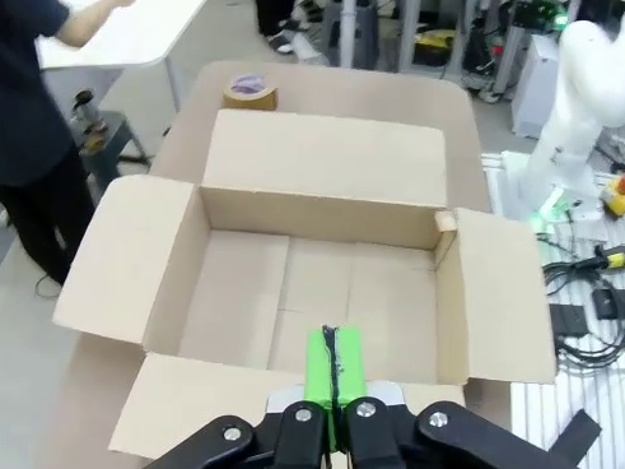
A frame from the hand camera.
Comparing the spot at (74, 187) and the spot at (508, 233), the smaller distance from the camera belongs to the spot at (508, 233).
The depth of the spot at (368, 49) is 243.0 cm.
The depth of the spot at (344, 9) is 210.3 cm.
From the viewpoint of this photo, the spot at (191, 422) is 40.6 cm away.
